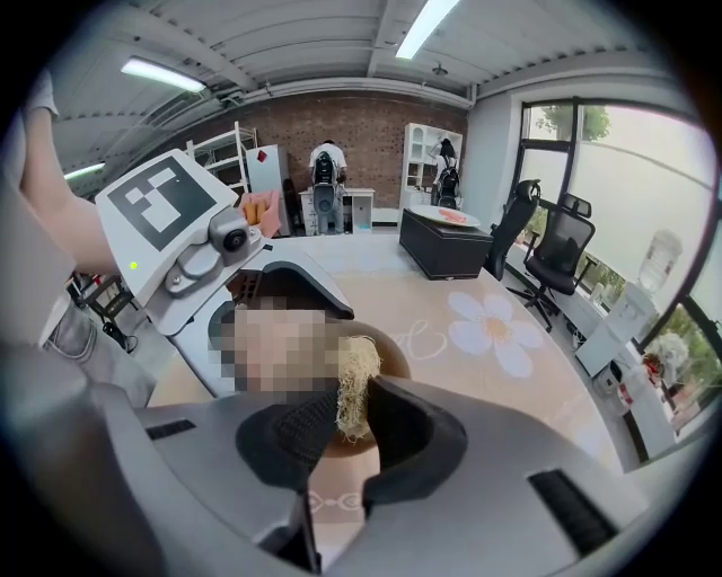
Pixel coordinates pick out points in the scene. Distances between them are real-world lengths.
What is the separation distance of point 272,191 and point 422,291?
282.8 centimetres

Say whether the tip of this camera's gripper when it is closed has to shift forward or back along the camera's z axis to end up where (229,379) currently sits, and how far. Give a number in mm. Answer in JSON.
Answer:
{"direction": "back", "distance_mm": 23}

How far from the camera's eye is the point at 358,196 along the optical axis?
2632 mm

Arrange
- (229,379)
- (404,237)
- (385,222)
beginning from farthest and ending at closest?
(385,222) → (404,237) → (229,379)

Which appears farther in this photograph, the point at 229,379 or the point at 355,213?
the point at 355,213

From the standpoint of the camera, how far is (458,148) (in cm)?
225.5

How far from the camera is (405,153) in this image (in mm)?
2429

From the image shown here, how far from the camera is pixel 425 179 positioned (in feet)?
8.661

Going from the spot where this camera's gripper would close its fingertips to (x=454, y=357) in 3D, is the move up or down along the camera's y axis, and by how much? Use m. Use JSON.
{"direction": "down", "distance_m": 0.026}

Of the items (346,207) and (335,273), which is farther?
(346,207)

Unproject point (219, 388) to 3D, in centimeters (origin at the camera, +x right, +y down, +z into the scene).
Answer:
(-8.4, 5.8, 7.8)

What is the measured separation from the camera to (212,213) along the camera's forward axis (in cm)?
8.5

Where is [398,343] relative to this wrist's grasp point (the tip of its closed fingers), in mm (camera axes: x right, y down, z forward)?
(59, 10, 97)

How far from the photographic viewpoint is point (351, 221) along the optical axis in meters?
2.995

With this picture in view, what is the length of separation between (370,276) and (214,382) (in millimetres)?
283

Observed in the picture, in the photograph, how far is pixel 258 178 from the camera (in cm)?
214.6

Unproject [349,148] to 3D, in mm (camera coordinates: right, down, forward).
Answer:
(-139, -2538, 2458)

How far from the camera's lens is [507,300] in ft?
0.861

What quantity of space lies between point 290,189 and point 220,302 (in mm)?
3265

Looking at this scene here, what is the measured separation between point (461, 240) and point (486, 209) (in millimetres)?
3137

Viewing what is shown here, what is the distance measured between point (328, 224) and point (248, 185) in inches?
58.83

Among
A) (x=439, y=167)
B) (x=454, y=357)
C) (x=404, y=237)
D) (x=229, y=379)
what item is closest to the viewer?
(x=229, y=379)

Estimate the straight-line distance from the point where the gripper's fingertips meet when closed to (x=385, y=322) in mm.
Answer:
133

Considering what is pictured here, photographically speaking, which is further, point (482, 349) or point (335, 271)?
point (335, 271)

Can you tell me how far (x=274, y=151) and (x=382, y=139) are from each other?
1.830 meters

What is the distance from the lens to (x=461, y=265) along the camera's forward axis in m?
0.295

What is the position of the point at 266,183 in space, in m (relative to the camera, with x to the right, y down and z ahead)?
(-1.411, -1.713, 2.208)
